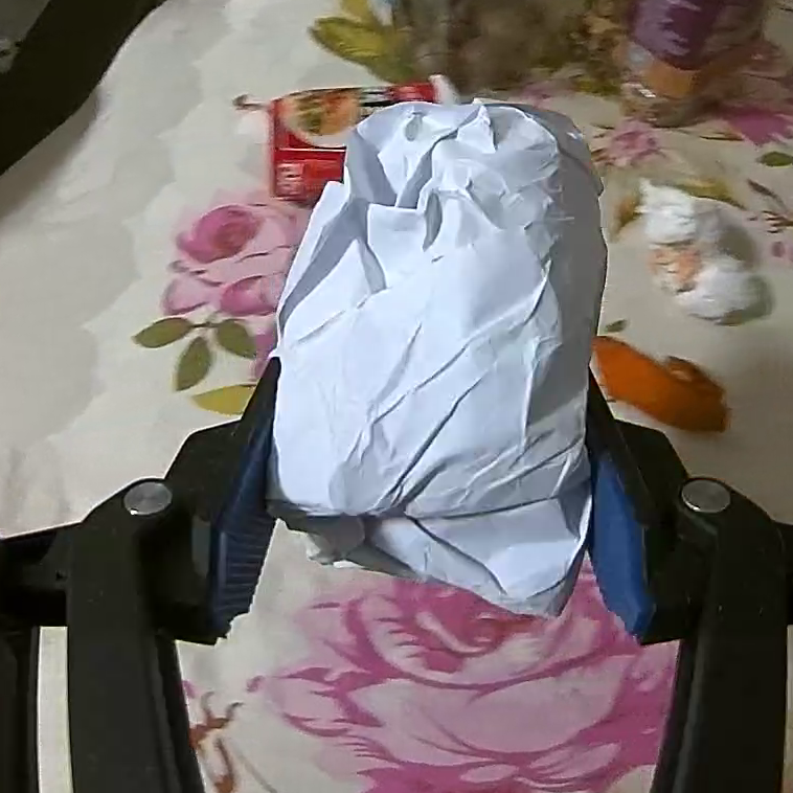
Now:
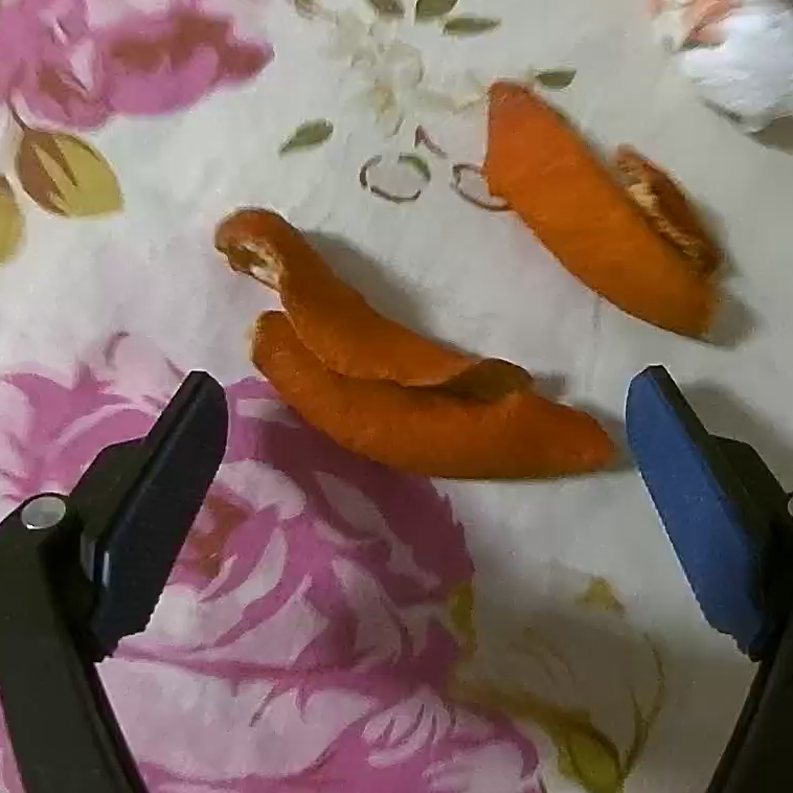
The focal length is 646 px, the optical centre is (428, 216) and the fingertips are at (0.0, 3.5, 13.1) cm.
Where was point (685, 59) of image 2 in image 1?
[679, 297]
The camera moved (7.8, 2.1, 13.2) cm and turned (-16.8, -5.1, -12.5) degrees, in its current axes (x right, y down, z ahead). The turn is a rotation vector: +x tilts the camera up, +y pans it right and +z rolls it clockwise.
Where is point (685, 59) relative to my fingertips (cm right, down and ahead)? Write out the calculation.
Same point in image 1: (679, 297)
Lens distortion: too large to triangulate
Estimated depth ≈ 14.4 cm
Right of the camera ≈ 6.2 cm
Down from the camera ≈ -3.8 cm
Offset = (right, down, depth) − fingertips = (6.2, -3.8, 14.4) − (0.0, 3.5, 13.1) = (6.2, -7.3, 1.3) cm
Is that point where the fingertips would close? no
